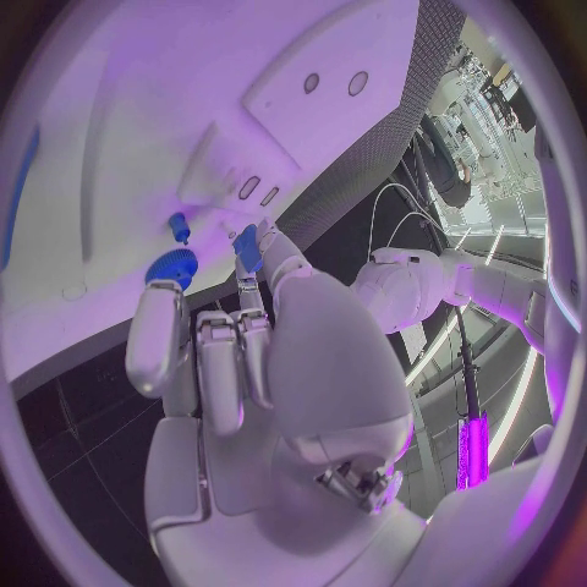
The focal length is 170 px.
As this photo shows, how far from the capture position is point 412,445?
62.65 inches

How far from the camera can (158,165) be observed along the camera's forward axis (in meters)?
0.07

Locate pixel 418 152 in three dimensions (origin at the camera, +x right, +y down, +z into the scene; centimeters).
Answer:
(48.6, -41.6, 41.2)

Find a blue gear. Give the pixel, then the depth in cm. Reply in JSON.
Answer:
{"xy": [170, 268], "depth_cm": 14.0}

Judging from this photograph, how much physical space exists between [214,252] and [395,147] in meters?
0.42

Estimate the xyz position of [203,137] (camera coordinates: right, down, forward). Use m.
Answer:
(-0.051, -0.075, 0.075)

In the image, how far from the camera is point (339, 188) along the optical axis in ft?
1.06

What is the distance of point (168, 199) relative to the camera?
0.09 m

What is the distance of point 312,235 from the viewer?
0.54 meters

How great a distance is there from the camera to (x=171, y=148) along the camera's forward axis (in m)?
0.07

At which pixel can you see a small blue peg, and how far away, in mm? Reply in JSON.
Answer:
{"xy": [181, 225], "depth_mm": 110}

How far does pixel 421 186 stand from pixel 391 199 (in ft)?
0.46

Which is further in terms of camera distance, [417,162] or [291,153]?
[417,162]

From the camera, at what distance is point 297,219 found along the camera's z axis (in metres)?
0.33

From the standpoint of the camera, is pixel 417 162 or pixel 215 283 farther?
pixel 417 162

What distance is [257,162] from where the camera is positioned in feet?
0.39

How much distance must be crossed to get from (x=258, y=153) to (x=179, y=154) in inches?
2.47

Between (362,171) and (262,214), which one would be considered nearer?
(262,214)

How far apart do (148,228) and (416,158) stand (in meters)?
0.78
